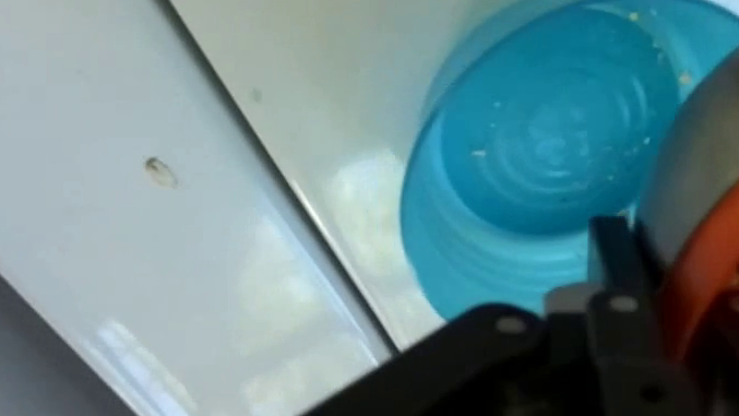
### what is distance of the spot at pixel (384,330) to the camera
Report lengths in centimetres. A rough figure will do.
30 centimetres

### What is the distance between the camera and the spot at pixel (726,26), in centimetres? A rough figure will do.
24 centimetres

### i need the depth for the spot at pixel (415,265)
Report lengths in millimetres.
247 millimetres

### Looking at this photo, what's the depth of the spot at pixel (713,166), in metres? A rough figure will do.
0.13 metres

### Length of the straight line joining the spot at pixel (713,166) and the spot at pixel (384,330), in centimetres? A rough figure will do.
19 centimetres

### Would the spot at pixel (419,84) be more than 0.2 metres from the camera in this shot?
Yes

